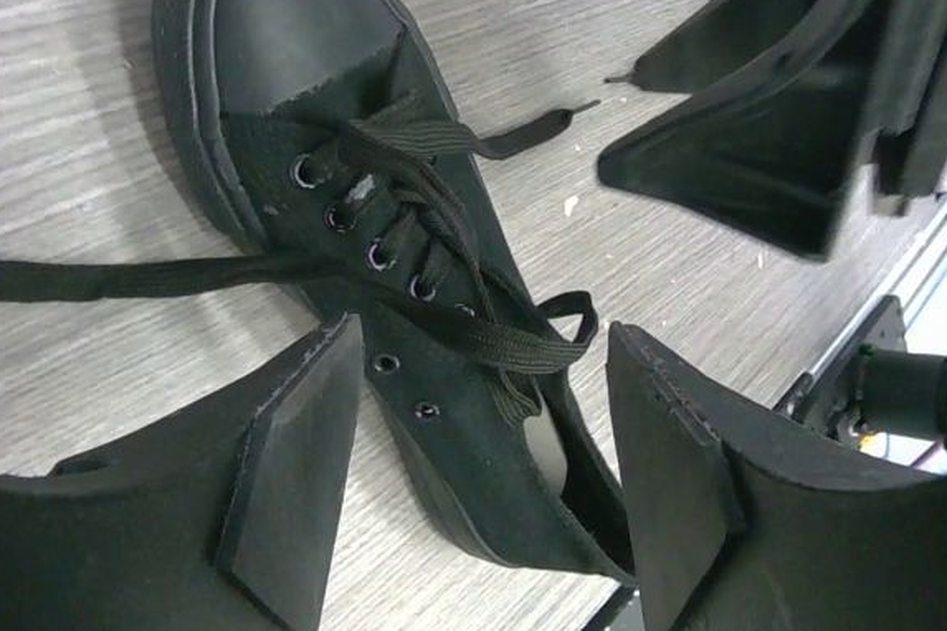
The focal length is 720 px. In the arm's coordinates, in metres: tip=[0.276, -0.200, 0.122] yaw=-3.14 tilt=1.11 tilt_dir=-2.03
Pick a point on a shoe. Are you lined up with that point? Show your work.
Shoe: pixel (321, 139)
Going straight down, the gripper lands at: (258, 316)
Error right in the image ≈ -0.004 m
Error up in the image ≈ 0.050 m
Image right, in the arm's axes = (cos(yaw), sin(yaw)) = (cos(-3.14), sin(-3.14)) = (-1.000, -0.002)
Image up, in the arm's axes = (-sin(yaw), cos(yaw)) = (0.002, -1.000)
Move = error right · image right + error up · image up = -0.004 · (-1.000, -0.002) + 0.050 · (0.002, -1.000) = (0.004, -0.050) m
Goal = tip + move = (0.276, -0.200) + (0.004, -0.050) = (0.280, -0.250) m
Length of the move = √(0.004² + (-0.050)²) = 0.050 m
Lined up (within 0.02 m)? 0.050 ≥ 0.02, so no
